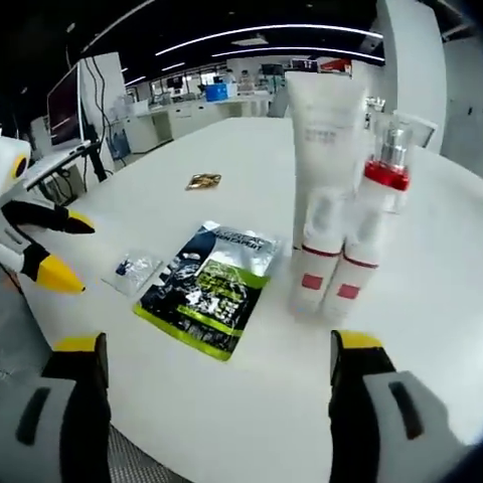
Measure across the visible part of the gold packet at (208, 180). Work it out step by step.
Actual span ≈ 6.4 cm
Endpoints: (189, 182), (220, 180)
Span in the image = √((220 - 189)² + (182 - 180)²) = 31 px
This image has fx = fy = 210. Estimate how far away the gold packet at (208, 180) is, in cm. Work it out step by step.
Distance = focal length · actual span / span in the image = 210 · 6.4 / 31 = 43.4 cm
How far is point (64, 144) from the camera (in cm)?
50.0
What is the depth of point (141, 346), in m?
0.173
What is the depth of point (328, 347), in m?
0.146
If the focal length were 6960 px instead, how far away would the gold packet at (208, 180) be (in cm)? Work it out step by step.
Distance = focal length · actual span / span in the image = 6960 · 6.4 / 31 = 1436.9 cm
